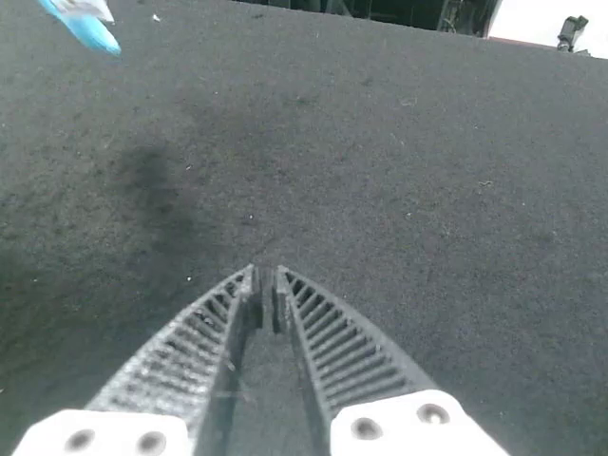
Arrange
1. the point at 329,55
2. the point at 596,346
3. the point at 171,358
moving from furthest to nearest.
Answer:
the point at 329,55 > the point at 596,346 > the point at 171,358

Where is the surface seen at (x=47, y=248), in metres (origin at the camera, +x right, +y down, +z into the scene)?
(-0.140, 0.013, 0.241)

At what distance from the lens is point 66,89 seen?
327mm

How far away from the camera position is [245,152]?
0.286m

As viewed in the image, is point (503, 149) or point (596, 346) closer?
point (596, 346)

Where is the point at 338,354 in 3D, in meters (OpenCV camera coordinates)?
(0.009, 0.030, 0.099)

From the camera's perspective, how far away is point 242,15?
0.395 meters

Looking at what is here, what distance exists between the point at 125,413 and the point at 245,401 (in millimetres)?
121

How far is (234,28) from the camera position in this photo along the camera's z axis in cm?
38.1

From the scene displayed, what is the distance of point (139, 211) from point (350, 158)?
0.446ft

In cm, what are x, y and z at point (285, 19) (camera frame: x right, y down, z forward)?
(-1.2, -18.5, 39.1)

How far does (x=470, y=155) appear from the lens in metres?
0.284

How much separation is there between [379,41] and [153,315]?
0.947ft

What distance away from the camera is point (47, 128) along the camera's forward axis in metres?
0.301

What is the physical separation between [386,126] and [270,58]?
0.119 metres

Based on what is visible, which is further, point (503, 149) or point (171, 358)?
point (503, 149)

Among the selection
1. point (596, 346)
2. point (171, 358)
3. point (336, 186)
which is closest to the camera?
point (171, 358)

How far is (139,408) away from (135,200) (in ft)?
0.651

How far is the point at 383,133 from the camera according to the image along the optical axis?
29.7 cm

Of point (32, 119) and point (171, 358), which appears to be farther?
point (32, 119)

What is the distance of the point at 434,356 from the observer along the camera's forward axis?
8.04 inches

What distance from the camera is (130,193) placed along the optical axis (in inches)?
10.47

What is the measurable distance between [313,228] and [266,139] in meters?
0.082
